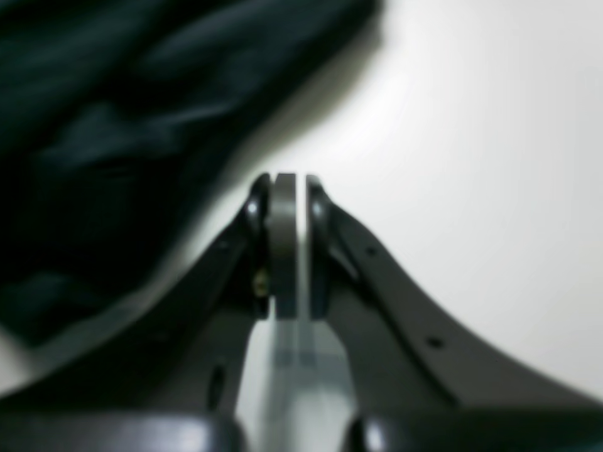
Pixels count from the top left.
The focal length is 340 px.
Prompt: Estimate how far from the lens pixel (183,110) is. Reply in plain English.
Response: 13.5 cm, roughly.

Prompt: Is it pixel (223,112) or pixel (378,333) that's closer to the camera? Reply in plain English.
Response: It's pixel (378,333).

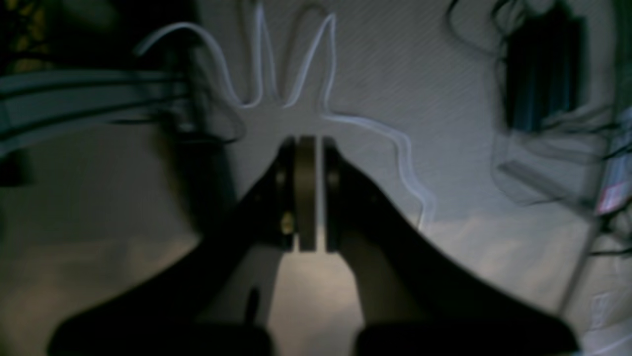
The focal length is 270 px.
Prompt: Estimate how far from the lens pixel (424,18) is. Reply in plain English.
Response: 54.8 cm, roughly.

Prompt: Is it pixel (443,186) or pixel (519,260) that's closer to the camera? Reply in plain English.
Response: It's pixel (443,186).

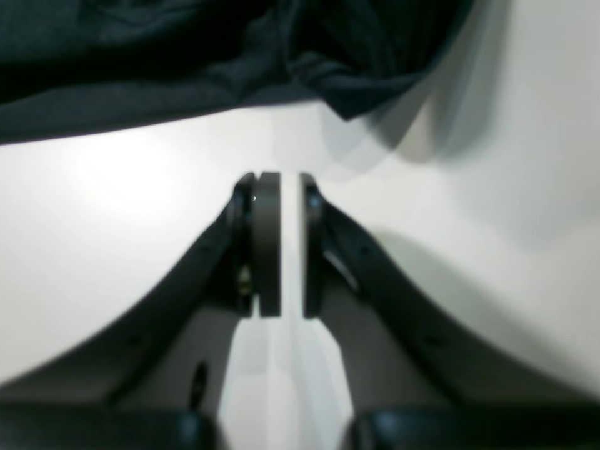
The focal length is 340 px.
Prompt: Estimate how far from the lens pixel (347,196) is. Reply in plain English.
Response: 13.9 cm, roughly.

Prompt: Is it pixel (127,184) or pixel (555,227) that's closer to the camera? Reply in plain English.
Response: It's pixel (555,227).

